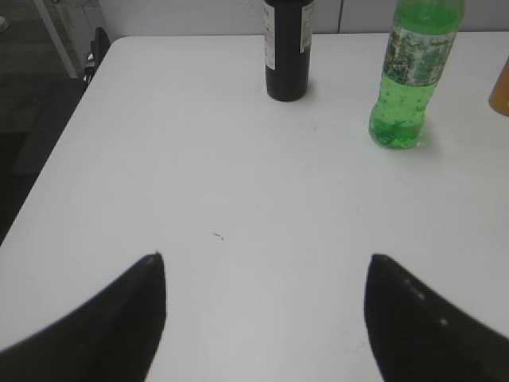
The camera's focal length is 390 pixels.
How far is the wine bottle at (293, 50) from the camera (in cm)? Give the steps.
Real span ~ 5.5 cm
Edge pixels: (264, 50), (309, 50)
Span in the image = 309 - 264 = 45 px
Depth = focal length * real span / span in the image = 390 * 5.5 / 45 = 47.7 cm
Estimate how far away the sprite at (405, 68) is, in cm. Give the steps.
Real span ~ 5.6 cm
Edge pixels: (384, 64), (441, 77)
Span in the image = sqrt((441 - 384)**2 + (77 - 64)**2) = 58 px
Depth = focal length * real span / span in the image = 390 * 5.6 / 58 = 37.7 cm
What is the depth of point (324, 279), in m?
0.344
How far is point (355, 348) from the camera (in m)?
0.307
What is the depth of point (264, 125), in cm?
48.0
